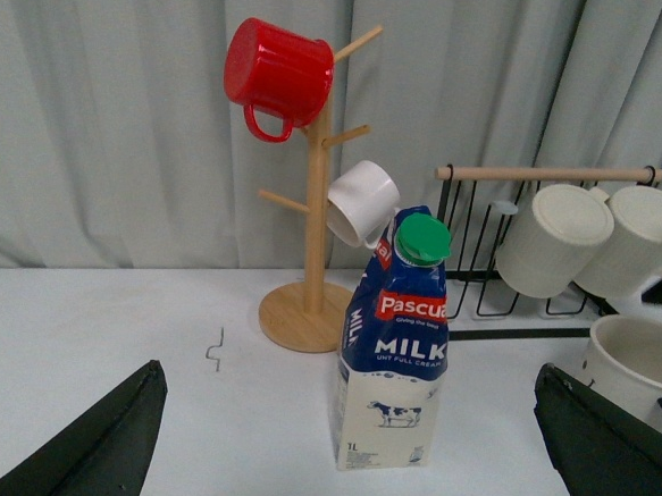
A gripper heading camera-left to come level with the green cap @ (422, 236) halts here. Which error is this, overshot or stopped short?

Overshot

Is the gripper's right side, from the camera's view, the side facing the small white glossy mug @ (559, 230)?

Yes

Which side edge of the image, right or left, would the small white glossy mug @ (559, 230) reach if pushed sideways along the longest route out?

Left

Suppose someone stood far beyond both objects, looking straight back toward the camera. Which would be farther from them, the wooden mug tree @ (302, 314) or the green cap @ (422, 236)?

The green cap

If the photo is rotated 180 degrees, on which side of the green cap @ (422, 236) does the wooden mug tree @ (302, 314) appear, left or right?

Right

